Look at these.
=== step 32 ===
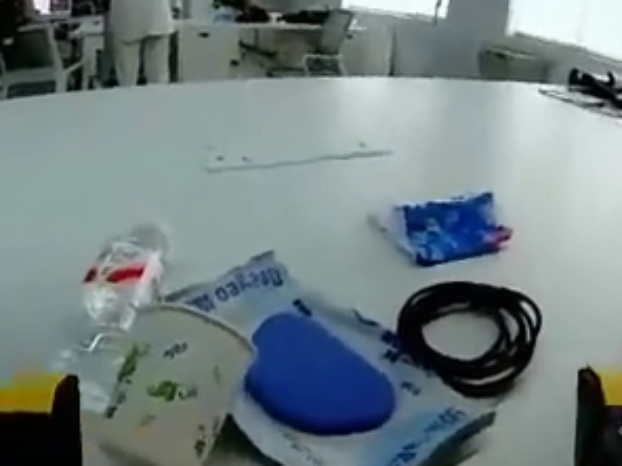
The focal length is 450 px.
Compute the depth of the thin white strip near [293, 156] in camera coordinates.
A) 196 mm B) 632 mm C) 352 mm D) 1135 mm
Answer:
B
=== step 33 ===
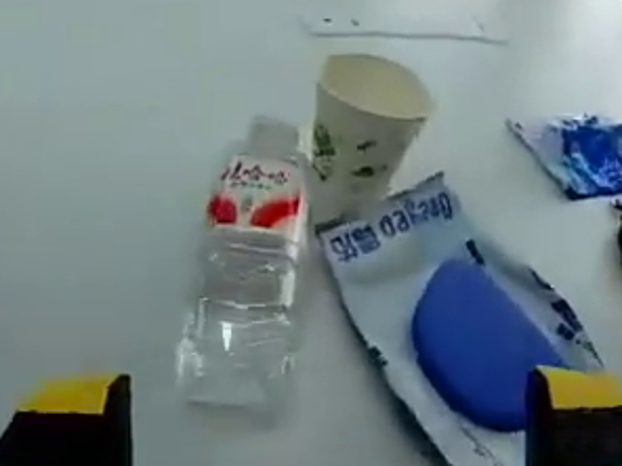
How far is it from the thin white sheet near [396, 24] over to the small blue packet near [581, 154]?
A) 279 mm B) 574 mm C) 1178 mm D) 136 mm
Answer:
A
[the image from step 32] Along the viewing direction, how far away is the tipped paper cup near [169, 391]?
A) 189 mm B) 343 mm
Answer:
A
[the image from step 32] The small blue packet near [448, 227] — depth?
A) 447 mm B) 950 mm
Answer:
A
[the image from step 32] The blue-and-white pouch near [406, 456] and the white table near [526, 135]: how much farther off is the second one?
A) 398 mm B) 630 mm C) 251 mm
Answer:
B
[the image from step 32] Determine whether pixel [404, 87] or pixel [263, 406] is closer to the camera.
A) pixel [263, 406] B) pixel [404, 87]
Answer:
A
